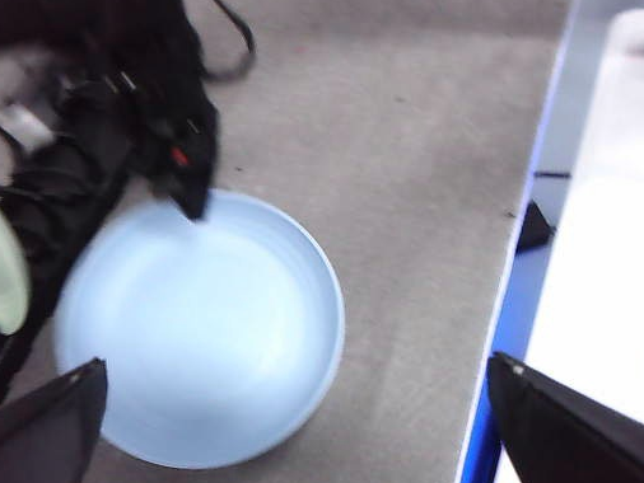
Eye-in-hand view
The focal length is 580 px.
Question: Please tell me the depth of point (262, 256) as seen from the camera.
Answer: 438 millimeters, roughly.

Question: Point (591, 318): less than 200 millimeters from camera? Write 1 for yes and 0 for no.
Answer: 0

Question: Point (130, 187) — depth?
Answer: The camera is 558 millimeters from point (130, 187).

